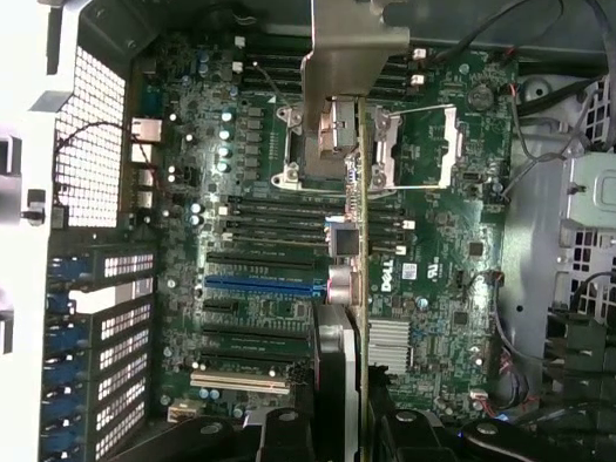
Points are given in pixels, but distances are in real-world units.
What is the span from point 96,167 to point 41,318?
0.390ft

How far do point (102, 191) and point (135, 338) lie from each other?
114mm

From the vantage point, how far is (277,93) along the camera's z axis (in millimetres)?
386

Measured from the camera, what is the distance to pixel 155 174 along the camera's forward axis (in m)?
0.379

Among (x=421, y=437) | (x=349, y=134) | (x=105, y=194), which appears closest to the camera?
(x=421, y=437)

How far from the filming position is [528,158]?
382mm

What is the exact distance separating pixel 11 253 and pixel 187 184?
177 millimetres

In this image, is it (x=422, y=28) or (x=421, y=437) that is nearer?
(x=421, y=437)

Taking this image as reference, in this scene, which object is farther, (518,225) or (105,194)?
(518,225)

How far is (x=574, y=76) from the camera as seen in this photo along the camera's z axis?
395 millimetres

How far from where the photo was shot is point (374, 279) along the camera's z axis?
38.2cm

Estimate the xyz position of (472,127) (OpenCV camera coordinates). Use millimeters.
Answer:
(135, -85, 380)

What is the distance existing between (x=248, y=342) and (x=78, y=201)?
6.87 inches

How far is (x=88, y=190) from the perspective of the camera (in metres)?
0.310

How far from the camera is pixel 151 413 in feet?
1.280

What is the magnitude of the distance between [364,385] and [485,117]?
0.314 m

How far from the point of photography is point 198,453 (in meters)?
0.090

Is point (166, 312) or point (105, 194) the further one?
point (166, 312)

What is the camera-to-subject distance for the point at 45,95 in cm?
25.3

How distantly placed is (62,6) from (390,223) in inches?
10.37

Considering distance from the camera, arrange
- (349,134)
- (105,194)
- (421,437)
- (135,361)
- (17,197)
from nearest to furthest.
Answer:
(421,437) → (349,134) → (105,194) → (135,361) → (17,197)

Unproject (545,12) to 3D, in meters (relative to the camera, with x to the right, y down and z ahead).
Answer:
(0.161, -0.149, 0.315)

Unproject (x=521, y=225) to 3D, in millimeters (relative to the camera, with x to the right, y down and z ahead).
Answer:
(182, -4, 391)
